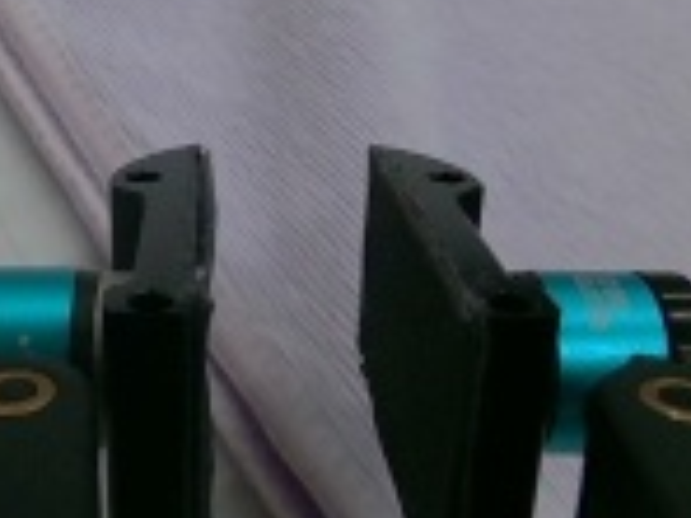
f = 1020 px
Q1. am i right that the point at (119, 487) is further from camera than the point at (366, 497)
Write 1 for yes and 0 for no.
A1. 0

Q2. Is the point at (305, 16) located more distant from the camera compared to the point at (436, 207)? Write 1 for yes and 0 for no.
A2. 1

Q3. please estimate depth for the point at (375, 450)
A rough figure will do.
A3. 0.13 meters from the camera.

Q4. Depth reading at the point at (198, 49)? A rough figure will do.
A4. Looks like 0.16 meters.

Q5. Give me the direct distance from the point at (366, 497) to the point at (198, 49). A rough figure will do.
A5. Best guess: 0.08 meters.

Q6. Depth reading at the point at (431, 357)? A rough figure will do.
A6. 0.09 meters or so.

